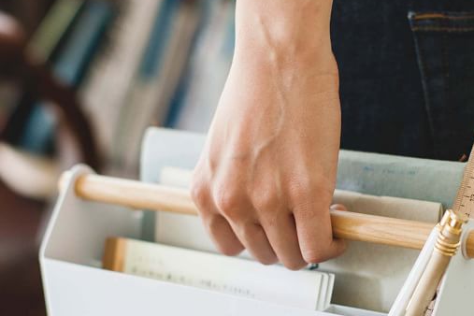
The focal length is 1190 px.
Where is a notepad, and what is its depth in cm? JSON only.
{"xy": [219, 273], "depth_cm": 69.3}
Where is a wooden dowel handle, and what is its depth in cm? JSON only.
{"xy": [184, 207], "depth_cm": 67.8}
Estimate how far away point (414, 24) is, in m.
0.663
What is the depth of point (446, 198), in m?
0.659
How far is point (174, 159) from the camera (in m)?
0.739
